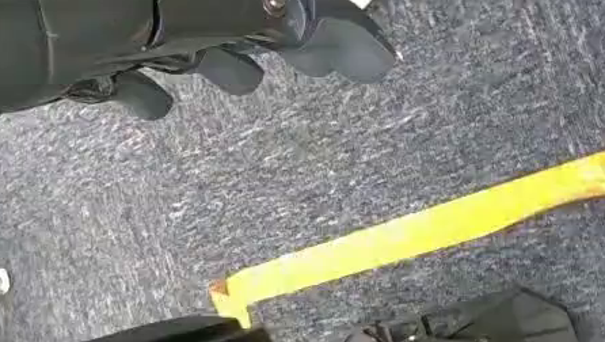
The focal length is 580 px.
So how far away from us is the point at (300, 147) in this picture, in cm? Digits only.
67.1

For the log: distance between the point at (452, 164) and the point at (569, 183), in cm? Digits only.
10.2

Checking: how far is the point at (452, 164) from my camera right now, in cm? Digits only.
59.0

